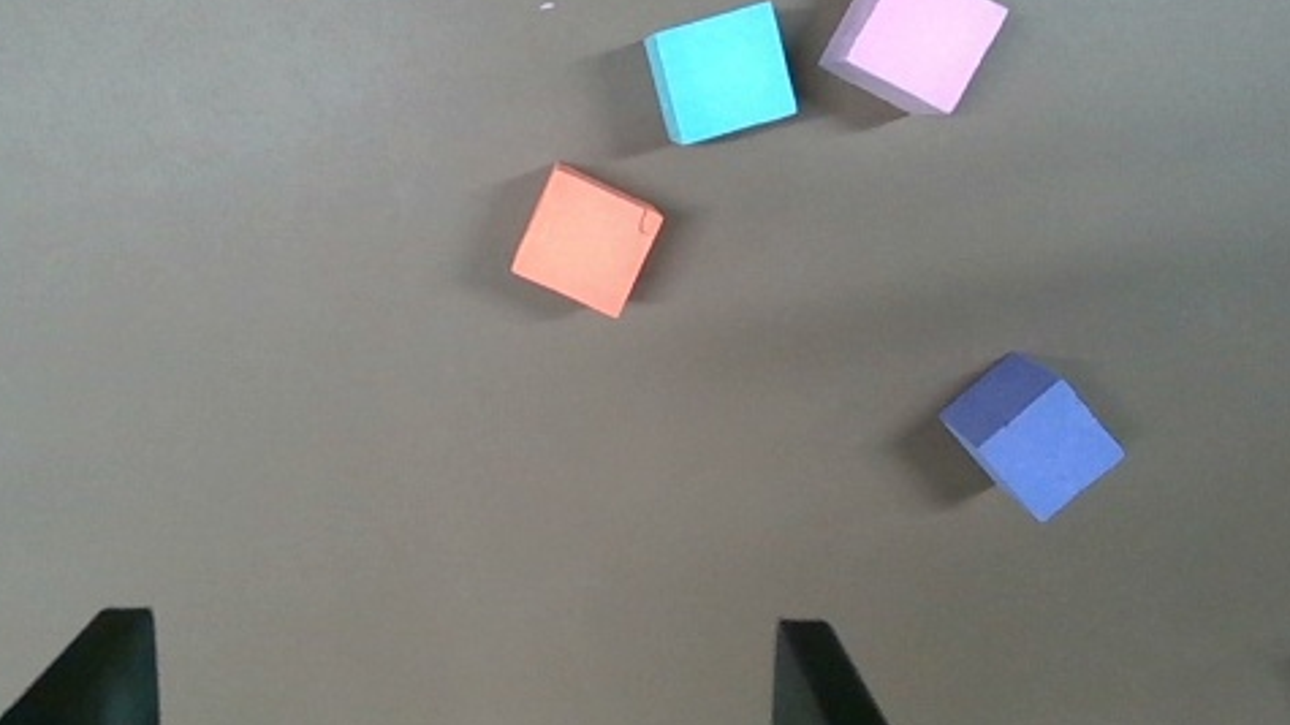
Q: Scanning the photo from top to bottom, which of the pink block at (913, 39) or the orange block at (587, 237) would you reach last?
Options: the pink block | the orange block
A: the orange block
Q: Which way, left or right in the image, would the pink block at (913, 39) be shoved if the orange block at (587, 237) were pushed straight into it?
Options: right | left
A: right
Q: A crop window is centered on the orange block at (587, 237). To re-center it on the pink block at (913, 39), which way should it slide, left or right?
Options: left | right
A: right
Q: If objects were handed over in order from the top of the image to the bottom, which of the pink block at (913, 39) or the orange block at (587, 237) would be handed over last?
Options: the pink block | the orange block
A: the orange block
